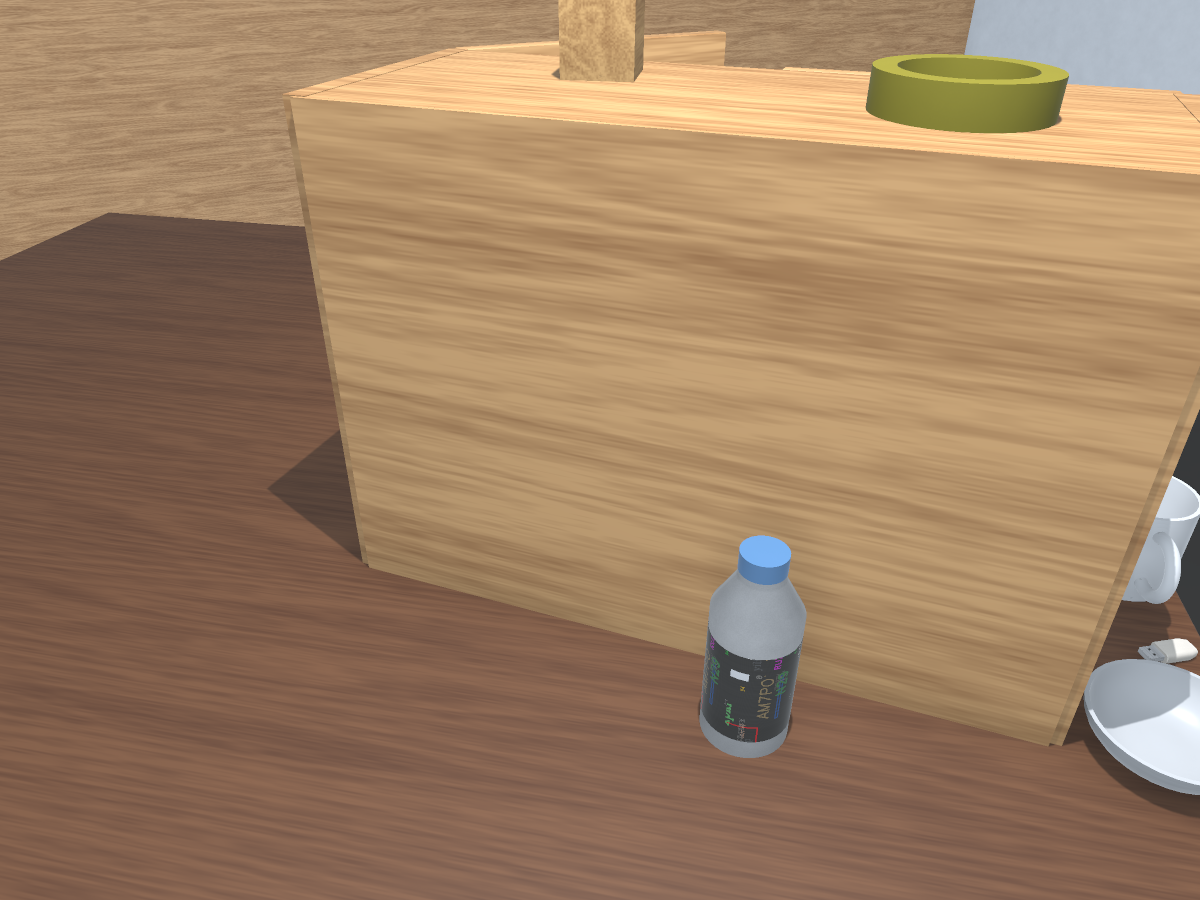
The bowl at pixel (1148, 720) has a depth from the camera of 59.6 cm.
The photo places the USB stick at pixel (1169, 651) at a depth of 64.3 cm.
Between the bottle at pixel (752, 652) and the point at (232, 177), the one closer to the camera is the bottle at pixel (752, 652).
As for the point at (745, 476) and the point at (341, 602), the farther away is the point at (341, 602).
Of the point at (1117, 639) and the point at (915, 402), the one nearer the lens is the point at (915, 402).
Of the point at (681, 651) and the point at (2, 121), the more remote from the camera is the point at (2, 121).
